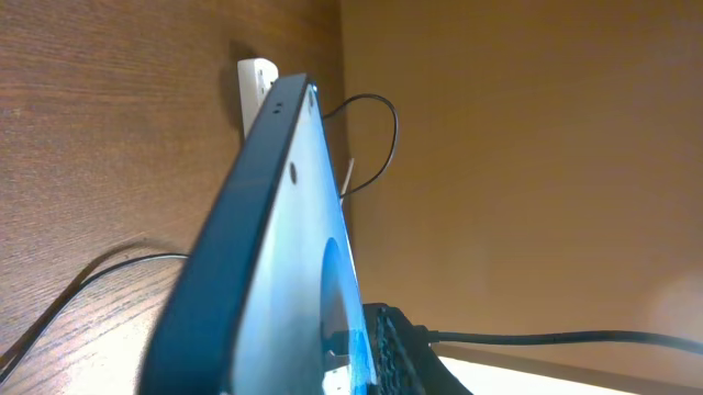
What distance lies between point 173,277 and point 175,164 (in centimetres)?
10.6

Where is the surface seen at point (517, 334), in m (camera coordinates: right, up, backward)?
(0.360, -0.295, -0.770)

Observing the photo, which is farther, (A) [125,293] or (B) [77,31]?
(A) [125,293]

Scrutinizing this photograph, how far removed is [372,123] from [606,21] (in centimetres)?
45.8

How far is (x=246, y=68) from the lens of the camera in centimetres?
42.0

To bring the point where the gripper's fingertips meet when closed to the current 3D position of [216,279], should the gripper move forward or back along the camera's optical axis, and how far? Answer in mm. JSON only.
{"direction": "back", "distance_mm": 47}

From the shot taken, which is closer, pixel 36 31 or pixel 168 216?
pixel 36 31

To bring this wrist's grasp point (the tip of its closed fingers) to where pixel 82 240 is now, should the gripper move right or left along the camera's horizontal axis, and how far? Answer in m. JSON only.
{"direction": "left", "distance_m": 0.191}

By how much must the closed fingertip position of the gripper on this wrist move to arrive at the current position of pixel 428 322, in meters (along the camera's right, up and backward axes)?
(0.183, -0.259, -0.748)

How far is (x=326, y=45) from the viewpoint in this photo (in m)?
0.687

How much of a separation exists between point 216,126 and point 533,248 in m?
0.637

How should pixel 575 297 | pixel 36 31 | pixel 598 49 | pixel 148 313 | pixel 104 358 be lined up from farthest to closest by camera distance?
pixel 575 297
pixel 598 49
pixel 148 313
pixel 104 358
pixel 36 31

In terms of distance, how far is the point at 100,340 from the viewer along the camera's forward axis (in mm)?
266

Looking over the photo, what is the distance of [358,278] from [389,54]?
0.525 meters

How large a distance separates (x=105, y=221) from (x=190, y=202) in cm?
8.8

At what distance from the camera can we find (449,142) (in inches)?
29.00

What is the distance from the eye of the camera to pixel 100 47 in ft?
0.864

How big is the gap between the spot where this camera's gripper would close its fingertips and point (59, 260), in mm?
243

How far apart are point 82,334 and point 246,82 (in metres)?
0.298

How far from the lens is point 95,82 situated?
260mm

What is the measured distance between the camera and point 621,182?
644 millimetres

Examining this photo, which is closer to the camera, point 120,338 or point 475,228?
point 120,338

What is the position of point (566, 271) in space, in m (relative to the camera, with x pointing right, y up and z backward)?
(0.427, -0.146, -0.706)

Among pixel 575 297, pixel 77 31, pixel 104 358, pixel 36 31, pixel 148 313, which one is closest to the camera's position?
pixel 36 31

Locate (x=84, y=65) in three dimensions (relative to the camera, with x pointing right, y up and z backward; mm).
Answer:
(-191, 95, -252)

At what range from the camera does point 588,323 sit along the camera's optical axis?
2.344ft

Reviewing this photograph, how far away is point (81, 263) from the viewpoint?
9.91 inches
